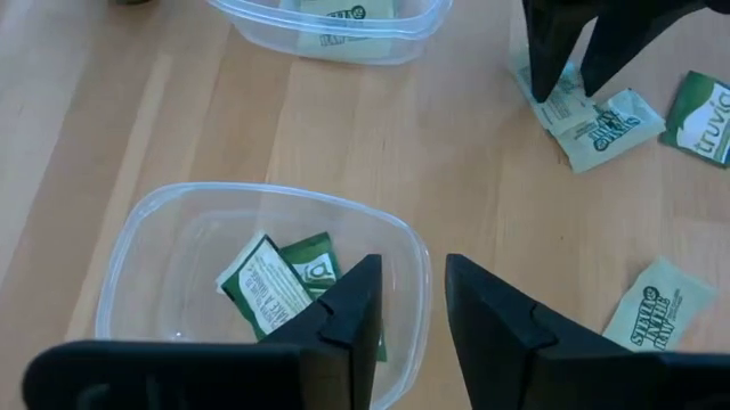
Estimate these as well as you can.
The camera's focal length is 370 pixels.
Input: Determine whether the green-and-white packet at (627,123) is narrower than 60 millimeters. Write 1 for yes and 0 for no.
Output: 1
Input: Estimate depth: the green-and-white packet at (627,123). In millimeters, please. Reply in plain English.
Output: The picture puts the green-and-white packet at (627,123) at a depth of 221 millimeters.
